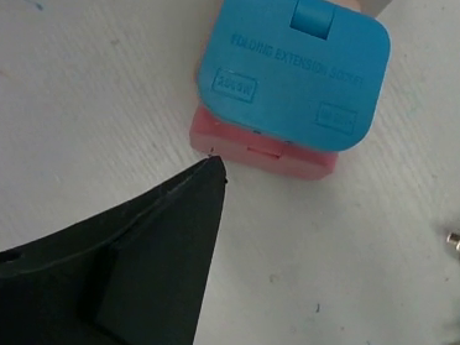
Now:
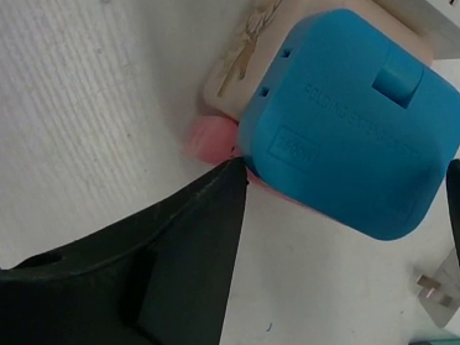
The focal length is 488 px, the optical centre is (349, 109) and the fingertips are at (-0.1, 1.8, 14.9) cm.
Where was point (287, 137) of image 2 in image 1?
[226, 77]
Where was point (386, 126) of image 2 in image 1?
[311, 56]
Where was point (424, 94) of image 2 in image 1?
[340, 25]
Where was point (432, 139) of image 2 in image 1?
[356, 59]
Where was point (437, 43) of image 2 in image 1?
out of view
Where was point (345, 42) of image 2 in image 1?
out of view
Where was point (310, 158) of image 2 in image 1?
[250, 90]
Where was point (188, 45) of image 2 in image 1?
[182, 61]
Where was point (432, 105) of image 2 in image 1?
[349, 33]
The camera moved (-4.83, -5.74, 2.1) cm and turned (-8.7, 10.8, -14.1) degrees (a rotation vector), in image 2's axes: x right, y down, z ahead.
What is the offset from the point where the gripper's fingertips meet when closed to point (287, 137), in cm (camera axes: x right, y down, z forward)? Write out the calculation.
Same point in image 1: (226, 77)
Lens distortion: small
With the camera's turn undone = (226, 77) rotated by (8.7, -10.8, 14.1) degrees = (140, -47)
Disparity in y = -47 − 137 = -184 px
Pixels from centre = -47 − 109 = -156 px
Depth = (focal length × move down − pixels from centre × move ahead) / disparity = (488 × (-5.74) − (-156) × 2.1) / (-184) = (-2801.12 − (-327.6)) / (-184) = -2473.52 / (-184) = 13.4 cm
Right of the camera = (x − centre x) × depth / focal length = (287 − 349) × 13.4 / 488 = -1.7 cm
Down from the camera = (y − centre y) × depth / focal length = (137 − 109) × 13.4 / 488 = 0.8 cm
Offset = (right, down, depth) − fingertips = (-1.7, 0.8, 13.4) − (-0.1, 1.8, 14.9) = (-1.6, -1.0, -1.5) cm
If I closed now, would that point be between the fingertips? no
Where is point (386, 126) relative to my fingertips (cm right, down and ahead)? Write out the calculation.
Same point in image 1: (311, 56)
Lens distortion: small
With the camera's turn undone = (311, 56) rotated by (8.7, -10.8, 14.1) degrees = (239, -43)
Disparity in y = -43 − 126 = -169 px
Pixels from centre = -43 − 109 = -152 px
Depth = (focal length × move down − pixels from centre × move ahead) / disparity = (488 × (-5.74) − (-152) × 2.1) / (-169) = (-2801.12 − (-319.2)) / (-169) = -2481.92 / (-169) = 14.7 cm
Right of the camera = (x − centre x) × depth / focal length = (386 − 349) × 14.7 / 488 = 1.1 cm
Down from the camera = (y − centre y) × depth / focal length = (126 − 109) × 14.7 / 488 = 0.5 cm
Offset = (right, down, depth) − fingertips = (1.1, 0.5, 14.7) − (-0.1, 1.8, 14.9) = (1.2, -1.3, -0.2) cm
If I closed now, would that point be between the fingertips? maybe
